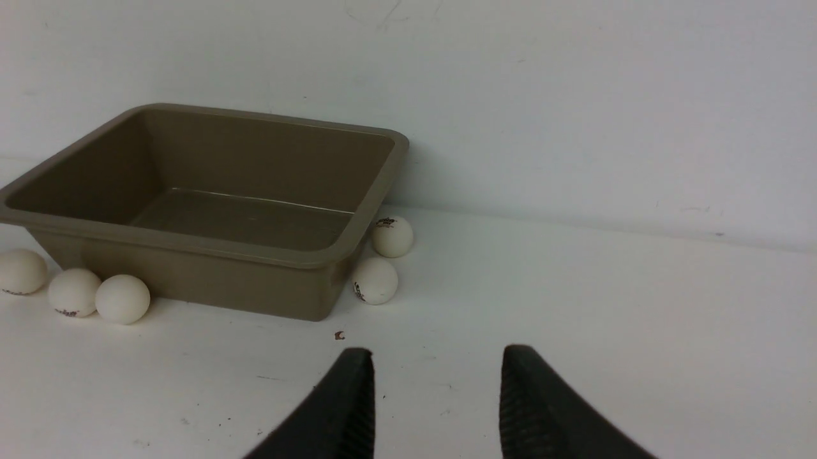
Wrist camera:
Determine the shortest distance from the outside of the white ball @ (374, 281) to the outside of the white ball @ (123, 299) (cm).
17.0
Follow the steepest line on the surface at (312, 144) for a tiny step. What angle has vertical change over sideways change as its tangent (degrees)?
90
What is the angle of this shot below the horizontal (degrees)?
34
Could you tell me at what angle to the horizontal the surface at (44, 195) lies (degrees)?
84
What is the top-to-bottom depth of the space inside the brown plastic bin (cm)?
9.6
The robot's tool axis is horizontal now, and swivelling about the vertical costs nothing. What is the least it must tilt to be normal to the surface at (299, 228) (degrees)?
89
